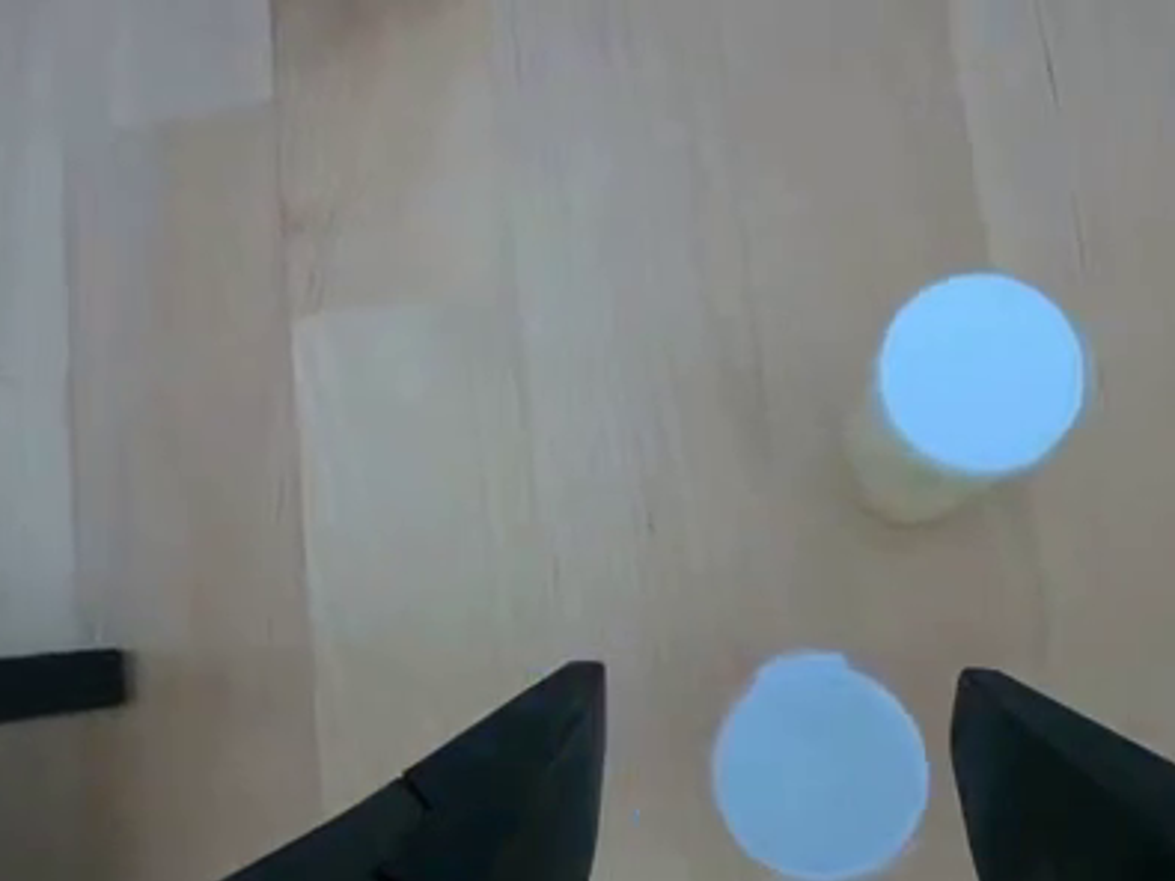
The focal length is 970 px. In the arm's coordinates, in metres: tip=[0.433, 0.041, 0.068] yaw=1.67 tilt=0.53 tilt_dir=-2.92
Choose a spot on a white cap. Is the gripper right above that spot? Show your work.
White cap: at (980, 355)
Going straight down, the gripper lands at: (783, 712)
Error right in the image ≈ 0.025 m
Error up in the image ≈ 0.044 m
Image right, in the arm's axes = (cos(yaw), sin(yaw)) = (cos(1.67), sin(1.67)) = (-0.099, 0.995)
Image up, in the arm's axes = (-sin(yaw), cos(yaw)) = (-0.995, -0.099)
Move = error right * image right + error up * image up = 0.025 * (-0.099, 0.995) + 0.044 * (-0.995, -0.099) = (-0.046, 0.021) m
New position = tip + move = (0.433, 0.041) + (-0.046, 0.021) = (0.387, 0.062) m
Length of the move = sqrt((-0.046)^2 + 0.021^2) = 0.051 m
Lined up (within 0.02 m)? 0.051 >= 0.02, so no
